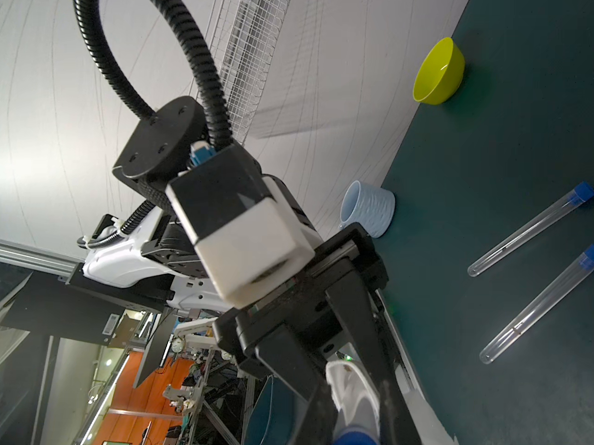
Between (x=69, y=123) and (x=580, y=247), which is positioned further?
(x=69, y=123)

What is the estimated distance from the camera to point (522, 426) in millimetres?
252

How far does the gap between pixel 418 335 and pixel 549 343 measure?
190 mm

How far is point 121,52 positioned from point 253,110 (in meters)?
0.243

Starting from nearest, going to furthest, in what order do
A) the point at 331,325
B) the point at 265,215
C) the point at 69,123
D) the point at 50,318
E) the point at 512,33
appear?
the point at 265,215 → the point at 331,325 → the point at 512,33 → the point at 69,123 → the point at 50,318

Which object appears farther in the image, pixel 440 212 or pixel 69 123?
pixel 69 123

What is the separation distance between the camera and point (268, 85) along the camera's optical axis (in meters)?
0.669

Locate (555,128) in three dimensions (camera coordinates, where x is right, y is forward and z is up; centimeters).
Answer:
(29.7, 31.3, 10.2)

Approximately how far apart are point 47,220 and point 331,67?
668mm

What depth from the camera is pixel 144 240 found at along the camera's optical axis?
1.193ft

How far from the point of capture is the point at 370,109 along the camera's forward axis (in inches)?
26.80

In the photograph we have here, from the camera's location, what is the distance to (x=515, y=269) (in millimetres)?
306

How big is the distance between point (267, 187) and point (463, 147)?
1.519ft

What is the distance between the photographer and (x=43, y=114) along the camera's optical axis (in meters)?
0.674

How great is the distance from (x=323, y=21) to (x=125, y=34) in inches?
14.31

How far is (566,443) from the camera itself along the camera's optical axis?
0.705 ft

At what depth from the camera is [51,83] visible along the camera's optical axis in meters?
0.655

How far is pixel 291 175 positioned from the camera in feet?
2.421

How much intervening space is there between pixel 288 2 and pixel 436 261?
526 millimetres

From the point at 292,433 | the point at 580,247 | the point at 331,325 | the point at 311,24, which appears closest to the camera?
the point at 331,325

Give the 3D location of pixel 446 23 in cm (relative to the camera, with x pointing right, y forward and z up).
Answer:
(31.6, 61.6, 39.3)

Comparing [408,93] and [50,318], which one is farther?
[50,318]

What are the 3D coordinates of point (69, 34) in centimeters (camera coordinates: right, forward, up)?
(-38.9, 62.6, 30.7)
